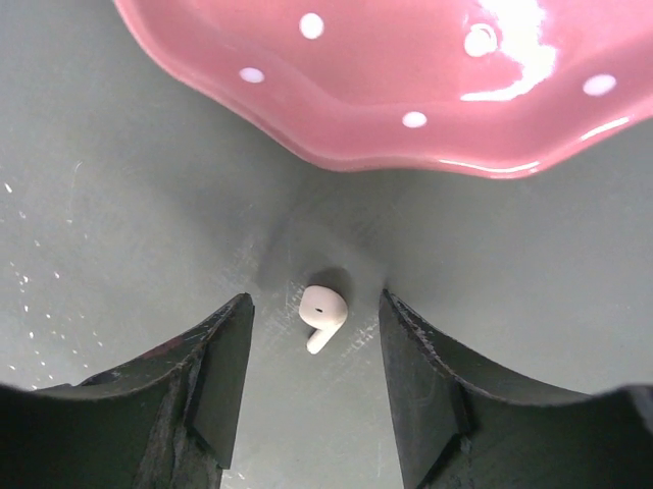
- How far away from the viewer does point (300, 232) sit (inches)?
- About 5.7 in
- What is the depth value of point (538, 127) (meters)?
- About 0.100 m
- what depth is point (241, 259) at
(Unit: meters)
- About 0.153 m
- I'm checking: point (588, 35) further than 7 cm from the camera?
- Yes
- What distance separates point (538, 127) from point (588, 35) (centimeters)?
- About 2.5 cm
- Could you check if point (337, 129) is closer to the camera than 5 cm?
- No
